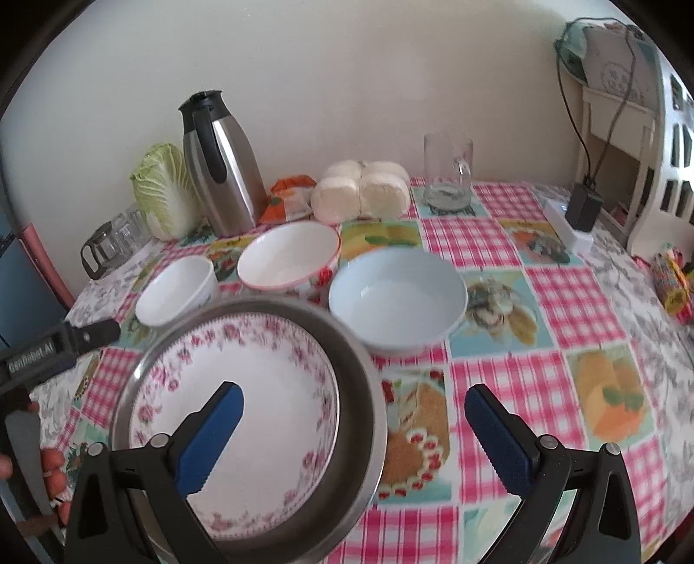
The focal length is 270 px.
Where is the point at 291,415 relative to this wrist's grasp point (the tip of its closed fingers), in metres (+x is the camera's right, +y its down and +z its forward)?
(-0.045, 0.044, 0.051)

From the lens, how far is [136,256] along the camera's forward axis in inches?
18.28

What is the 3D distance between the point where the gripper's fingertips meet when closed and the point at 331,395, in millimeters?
39

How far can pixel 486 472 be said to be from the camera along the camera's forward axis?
151 mm

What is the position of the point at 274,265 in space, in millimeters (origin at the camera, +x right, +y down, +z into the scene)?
(-89, -47, 296)

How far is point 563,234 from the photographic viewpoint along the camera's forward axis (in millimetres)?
305

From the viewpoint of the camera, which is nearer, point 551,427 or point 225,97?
point 551,427

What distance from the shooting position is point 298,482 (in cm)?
13.4

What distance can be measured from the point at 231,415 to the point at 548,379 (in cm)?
24.8

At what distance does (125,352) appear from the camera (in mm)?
282

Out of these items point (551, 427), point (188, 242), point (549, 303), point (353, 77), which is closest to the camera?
point (551, 427)

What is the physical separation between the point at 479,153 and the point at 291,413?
599mm

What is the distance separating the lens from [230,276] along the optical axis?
1.161 ft

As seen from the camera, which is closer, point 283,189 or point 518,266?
point 518,266

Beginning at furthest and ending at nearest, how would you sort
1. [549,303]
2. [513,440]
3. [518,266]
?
[518,266] > [549,303] > [513,440]

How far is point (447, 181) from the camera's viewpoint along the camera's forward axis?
1.204 ft

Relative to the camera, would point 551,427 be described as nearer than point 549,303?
Yes

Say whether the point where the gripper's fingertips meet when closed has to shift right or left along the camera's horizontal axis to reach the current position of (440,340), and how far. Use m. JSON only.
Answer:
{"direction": "right", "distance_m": 0.062}

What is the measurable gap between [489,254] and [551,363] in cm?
16.3

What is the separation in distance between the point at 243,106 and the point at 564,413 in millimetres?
718

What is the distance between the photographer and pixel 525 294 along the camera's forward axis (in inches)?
10.08

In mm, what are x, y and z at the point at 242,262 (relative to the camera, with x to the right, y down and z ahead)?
(-118, -46, 267)

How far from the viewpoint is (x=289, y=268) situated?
299 mm

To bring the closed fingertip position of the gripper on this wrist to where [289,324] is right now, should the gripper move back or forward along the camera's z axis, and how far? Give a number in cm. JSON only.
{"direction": "forward", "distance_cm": 7.4}

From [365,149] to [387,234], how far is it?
270 millimetres

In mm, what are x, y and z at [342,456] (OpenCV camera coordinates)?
(-5, 84, 131)

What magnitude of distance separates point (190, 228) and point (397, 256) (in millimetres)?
467
